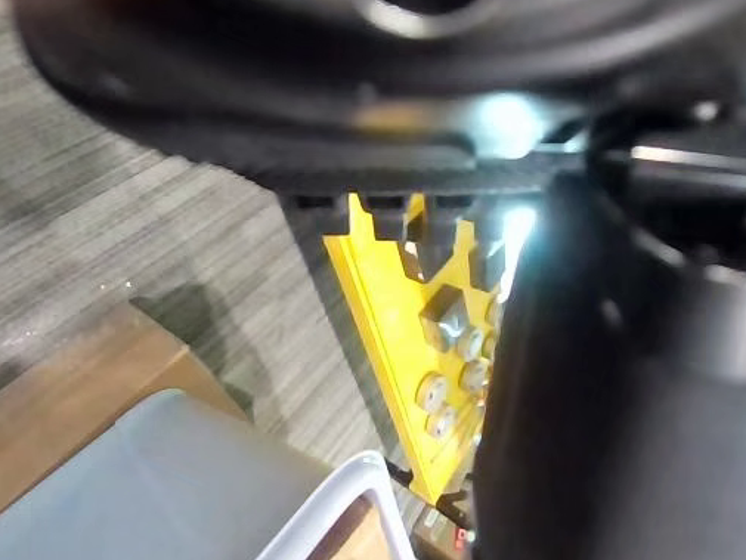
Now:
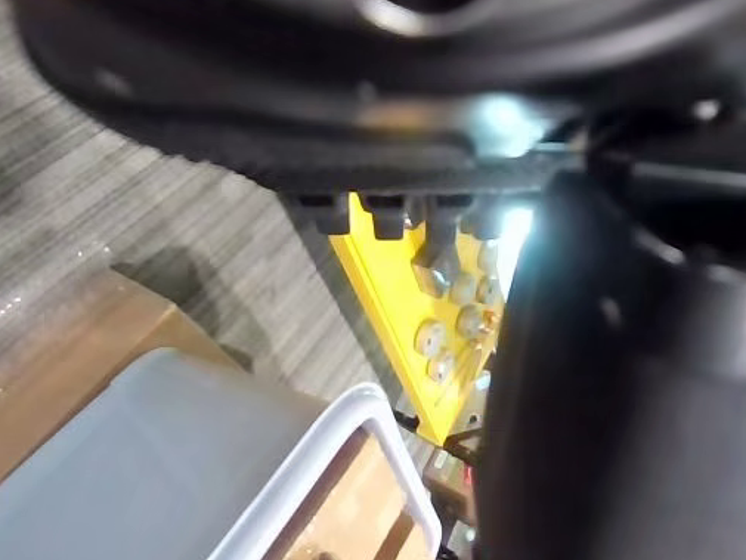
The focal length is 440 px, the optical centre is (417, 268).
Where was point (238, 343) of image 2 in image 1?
[240, 382]
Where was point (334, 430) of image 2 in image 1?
[335, 498]
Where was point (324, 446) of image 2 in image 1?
[324, 514]
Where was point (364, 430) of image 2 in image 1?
[364, 500]
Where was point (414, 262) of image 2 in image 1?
[422, 315]
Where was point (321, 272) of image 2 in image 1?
[329, 316]
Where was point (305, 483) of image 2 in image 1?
[301, 552]
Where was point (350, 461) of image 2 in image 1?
[350, 532]
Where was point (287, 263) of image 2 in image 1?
[297, 305]
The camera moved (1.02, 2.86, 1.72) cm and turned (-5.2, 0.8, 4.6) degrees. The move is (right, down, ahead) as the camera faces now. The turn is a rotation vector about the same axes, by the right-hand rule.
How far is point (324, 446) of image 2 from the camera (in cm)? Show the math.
In image 1: (324, 514)
Lens distortion: small
Corrected for the turn = (324, 514) rotated by (5.2, -0.8, -4.6) degrees = (340, 471)
Disparity in y = 471 − 446 = 25 px
Pixels from centre = 471 − 268 = 203 px
Depth = (focal length × move down − pixels from centre × move ahead) ÷ disparity = (440 × 2.86 − 203 × 1.72) ÷ 25 = (1258.4 − 349.16) ÷ 25 = 909.24 ÷ 25 = 36.4 cm
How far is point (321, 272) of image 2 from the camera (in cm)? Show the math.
In image 1: (329, 316)
Lens distortion: small
Corrected for the turn = (329, 316) rotated by (5.2, -0.8, -4.6) degrees = (326, 283)
Disparity in y = 283 − 272 = 11 px
Pixels from centre = 283 − 268 = 15 px
Depth = (focal length × move down − pixels from centre × move ahead) ÷ disparity = (440 × 2.86 − 15 × 1.72) ÷ 11 = (1258.4 − 25.8) ÷ 11 = 1232.6 ÷ 11 = 112.1 cm
